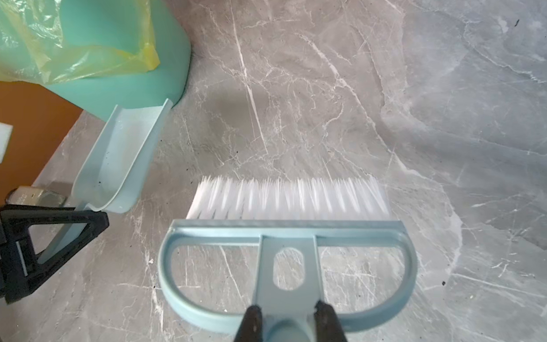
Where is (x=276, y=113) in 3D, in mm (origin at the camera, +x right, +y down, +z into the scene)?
(5, -79, 423)

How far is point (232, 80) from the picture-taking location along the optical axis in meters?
0.49

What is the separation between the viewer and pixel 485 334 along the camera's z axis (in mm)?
238

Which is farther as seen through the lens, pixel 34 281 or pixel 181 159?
pixel 181 159

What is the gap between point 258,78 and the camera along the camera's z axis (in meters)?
0.47

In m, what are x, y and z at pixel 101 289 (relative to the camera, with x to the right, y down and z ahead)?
(-0.235, 0.151, 0.437)

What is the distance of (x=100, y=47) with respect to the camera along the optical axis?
37.5 cm

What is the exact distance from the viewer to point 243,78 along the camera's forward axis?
0.48 metres

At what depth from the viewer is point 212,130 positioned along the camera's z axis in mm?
467

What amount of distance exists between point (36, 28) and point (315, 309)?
0.40 m

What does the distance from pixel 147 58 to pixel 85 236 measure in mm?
254

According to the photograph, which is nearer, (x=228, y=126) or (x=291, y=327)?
(x=291, y=327)

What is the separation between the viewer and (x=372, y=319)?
10.4 centimetres

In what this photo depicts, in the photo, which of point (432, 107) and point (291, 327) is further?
point (432, 107)

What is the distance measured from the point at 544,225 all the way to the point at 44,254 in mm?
431

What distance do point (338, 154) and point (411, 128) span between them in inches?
3.39

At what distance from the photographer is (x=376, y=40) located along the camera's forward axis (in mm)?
397

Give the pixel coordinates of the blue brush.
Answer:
(289,244)
